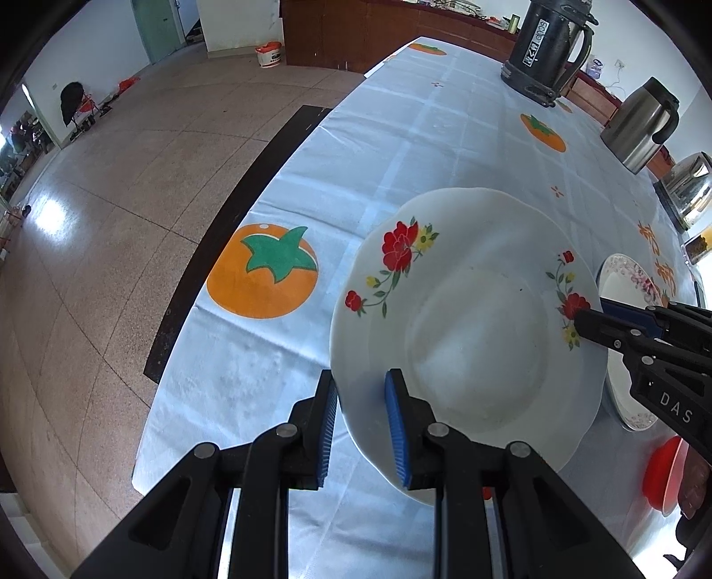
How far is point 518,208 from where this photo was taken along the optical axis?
0.141 meters

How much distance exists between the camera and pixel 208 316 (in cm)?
18.1

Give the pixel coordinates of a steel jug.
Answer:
(641, 122)

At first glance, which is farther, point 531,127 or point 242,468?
point 531,127

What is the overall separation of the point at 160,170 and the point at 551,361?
2122 millimetres

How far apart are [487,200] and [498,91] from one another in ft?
1.359

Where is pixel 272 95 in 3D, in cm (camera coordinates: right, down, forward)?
(-68.6, -166.2, 160.3)

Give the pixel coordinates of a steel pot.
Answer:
(687,187)

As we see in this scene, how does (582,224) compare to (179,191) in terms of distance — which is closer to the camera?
(582,224)

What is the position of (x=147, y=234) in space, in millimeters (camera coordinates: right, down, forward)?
(-1188, -404, 1162)

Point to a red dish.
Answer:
(663,472)

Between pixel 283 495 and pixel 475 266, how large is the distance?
152mm

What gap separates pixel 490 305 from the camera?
15.4 centimetres

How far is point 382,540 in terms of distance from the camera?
5.33 inches

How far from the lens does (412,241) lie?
0.454 ft

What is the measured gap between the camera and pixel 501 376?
14.5cm

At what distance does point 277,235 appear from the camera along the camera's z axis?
8.07 inches

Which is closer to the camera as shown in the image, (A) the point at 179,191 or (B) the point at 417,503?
(B) the point at 417,503

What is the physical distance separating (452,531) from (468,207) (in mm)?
152

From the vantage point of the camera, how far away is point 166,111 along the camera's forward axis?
1598 mm
